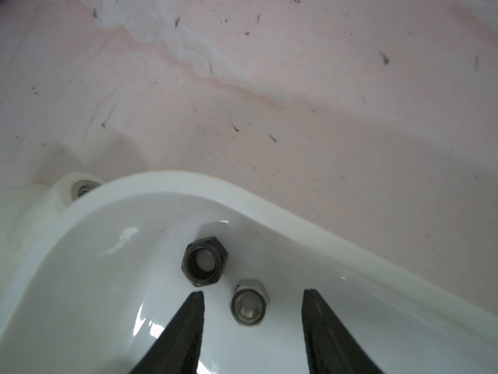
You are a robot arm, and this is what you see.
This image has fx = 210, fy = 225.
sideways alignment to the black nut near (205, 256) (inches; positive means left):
1.0
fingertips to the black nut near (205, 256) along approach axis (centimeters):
2.1
